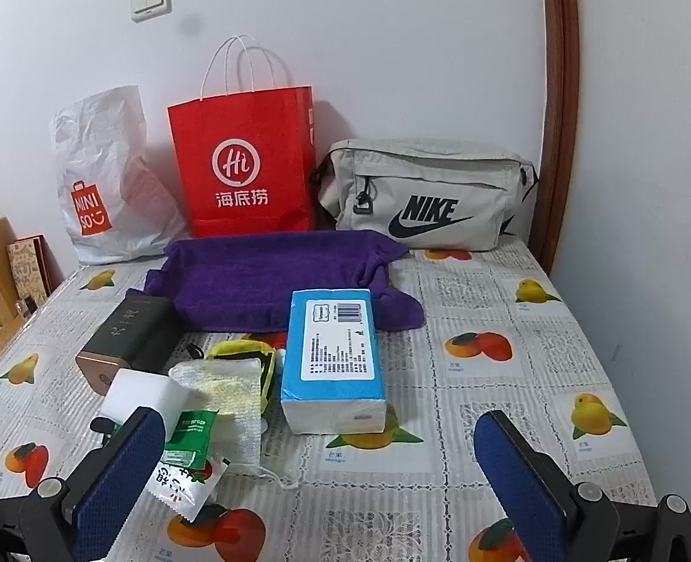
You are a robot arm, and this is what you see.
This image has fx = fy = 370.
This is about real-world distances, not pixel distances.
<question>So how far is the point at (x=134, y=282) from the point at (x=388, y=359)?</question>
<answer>44.8 cm</answer>
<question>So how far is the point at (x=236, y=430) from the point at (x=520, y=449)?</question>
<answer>24.8 cm</answer>
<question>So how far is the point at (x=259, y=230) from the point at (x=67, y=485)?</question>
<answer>60.5 cm</answer>
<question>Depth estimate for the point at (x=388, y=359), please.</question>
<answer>40.3 cm</answer>
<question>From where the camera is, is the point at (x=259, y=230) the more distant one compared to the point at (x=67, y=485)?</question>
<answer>yes</answer>
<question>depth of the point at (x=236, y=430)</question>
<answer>27.3 cm</answer>
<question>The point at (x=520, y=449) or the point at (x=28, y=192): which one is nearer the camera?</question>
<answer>the point at (x=520, y=449)</answer>
